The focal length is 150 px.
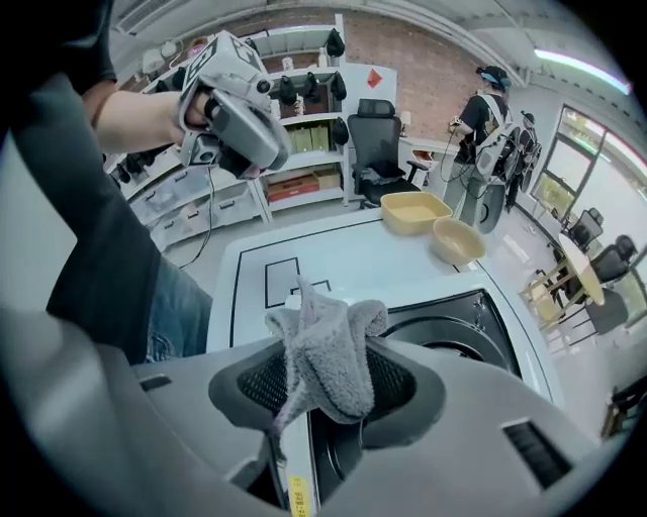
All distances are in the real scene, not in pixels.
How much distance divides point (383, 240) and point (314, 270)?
0.165 meters

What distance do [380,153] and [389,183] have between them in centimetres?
32.1

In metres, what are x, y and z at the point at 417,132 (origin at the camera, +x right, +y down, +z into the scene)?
(1.493, -2.129, 1.852)

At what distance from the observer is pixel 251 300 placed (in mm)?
259

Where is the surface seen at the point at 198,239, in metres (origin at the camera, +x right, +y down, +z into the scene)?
(-1.764, -0.303, 1.746)

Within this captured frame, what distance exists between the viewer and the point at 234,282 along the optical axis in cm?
28.8

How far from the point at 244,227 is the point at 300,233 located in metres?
1.774

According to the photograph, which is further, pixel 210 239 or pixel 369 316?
pixel 210 239

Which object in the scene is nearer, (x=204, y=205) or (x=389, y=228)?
(x=389, y=228)

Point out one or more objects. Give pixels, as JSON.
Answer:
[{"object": "grey cloth", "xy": [326, 352]}, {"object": "person", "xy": [486, 130]}]

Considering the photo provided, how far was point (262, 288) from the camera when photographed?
0.896ft

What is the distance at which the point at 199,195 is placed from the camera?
53.09 inches

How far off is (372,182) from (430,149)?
135.2cm

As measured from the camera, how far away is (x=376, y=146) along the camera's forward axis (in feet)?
4.079

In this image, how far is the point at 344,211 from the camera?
72.09 inches

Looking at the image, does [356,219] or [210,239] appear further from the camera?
[210,239]

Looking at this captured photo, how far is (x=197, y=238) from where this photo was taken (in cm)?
176.2

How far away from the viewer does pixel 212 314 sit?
24.4cm
